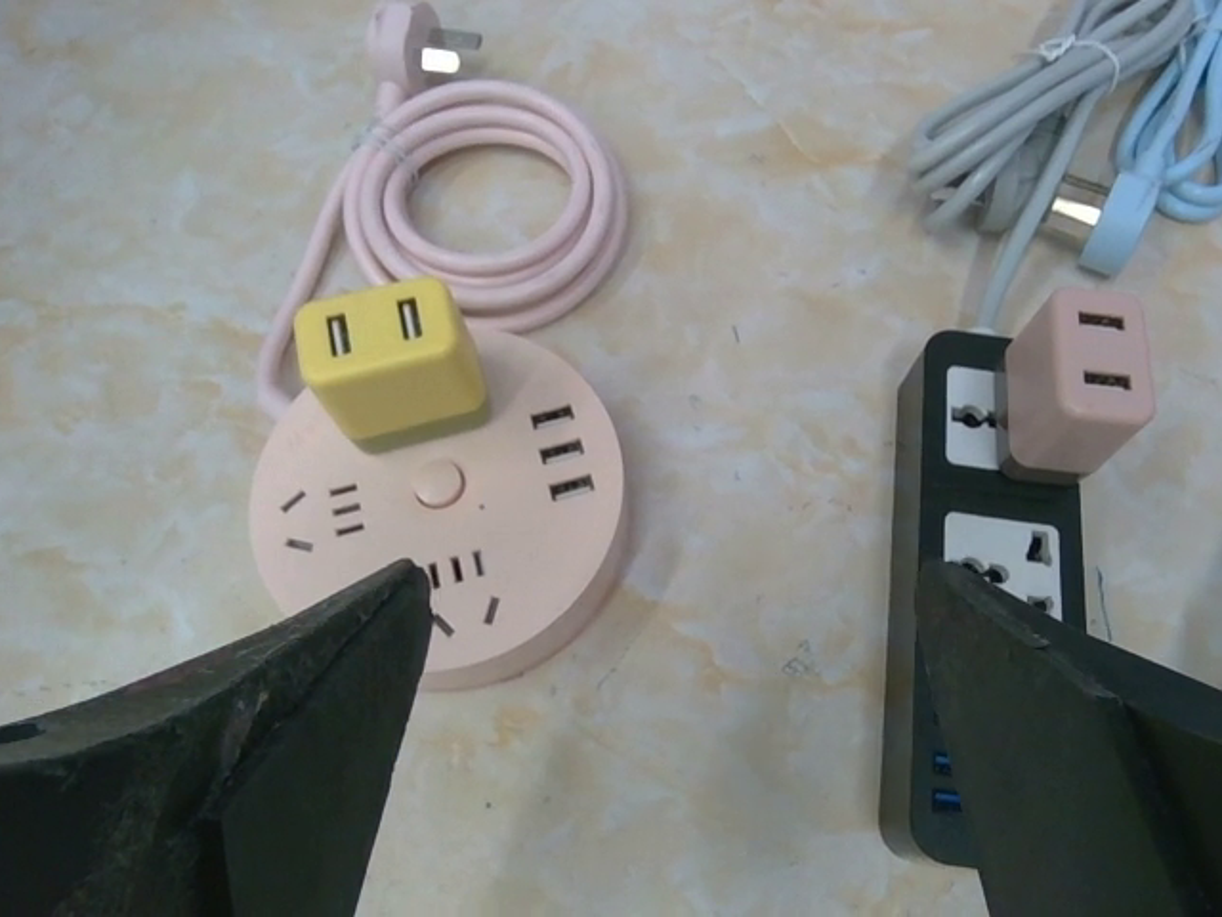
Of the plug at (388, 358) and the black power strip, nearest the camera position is the plug.
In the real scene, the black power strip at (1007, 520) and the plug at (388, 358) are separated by 176 mm, point to point.
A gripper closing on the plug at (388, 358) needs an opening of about 41 mm.
